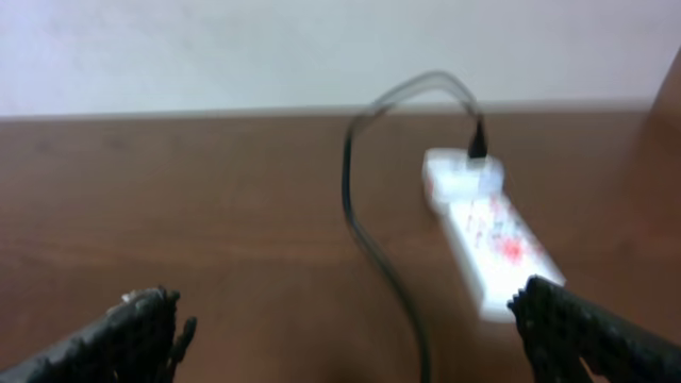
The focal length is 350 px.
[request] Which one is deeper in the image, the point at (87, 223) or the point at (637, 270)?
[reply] point at (87, 223)
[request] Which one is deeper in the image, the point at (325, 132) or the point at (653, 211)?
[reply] point at (325, 132)
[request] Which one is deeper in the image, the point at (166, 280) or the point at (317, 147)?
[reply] point at (317, 147)
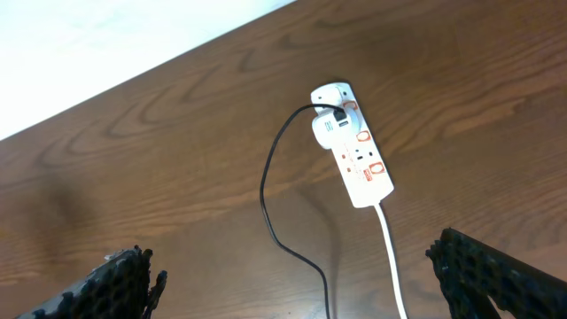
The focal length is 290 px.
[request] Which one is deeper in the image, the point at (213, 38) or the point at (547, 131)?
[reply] point at (213, 38)
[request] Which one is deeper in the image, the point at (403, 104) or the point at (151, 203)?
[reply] point at (151, 203)
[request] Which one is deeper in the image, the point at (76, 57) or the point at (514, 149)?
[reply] point at (76, 57)
